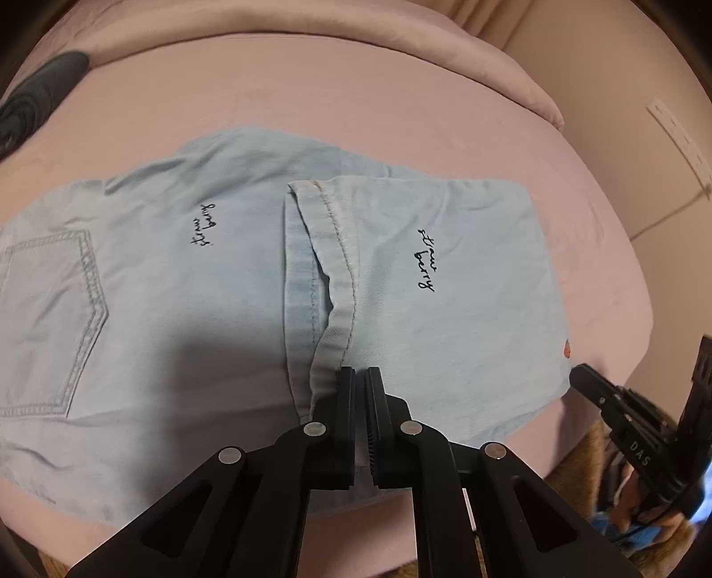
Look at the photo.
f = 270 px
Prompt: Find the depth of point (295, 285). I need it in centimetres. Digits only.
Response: 12.1

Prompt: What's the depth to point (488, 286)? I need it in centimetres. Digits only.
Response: 15.4

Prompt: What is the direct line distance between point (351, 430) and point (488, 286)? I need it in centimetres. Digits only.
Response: 12.2

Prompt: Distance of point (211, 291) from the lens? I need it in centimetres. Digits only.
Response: 10.8

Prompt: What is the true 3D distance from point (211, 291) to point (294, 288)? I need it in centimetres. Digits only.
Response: 3.7

